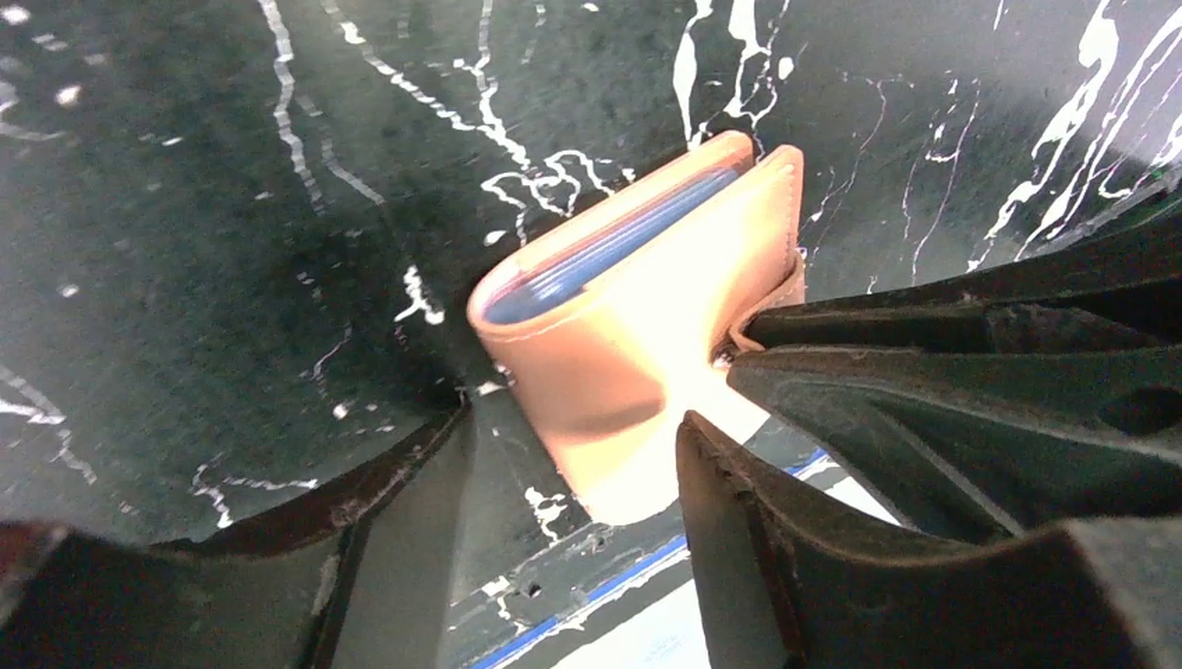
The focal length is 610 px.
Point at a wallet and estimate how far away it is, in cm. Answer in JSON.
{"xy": [609, 312], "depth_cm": 12.0}
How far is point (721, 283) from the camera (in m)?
0.138
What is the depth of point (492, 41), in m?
0.095
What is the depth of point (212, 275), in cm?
9.7
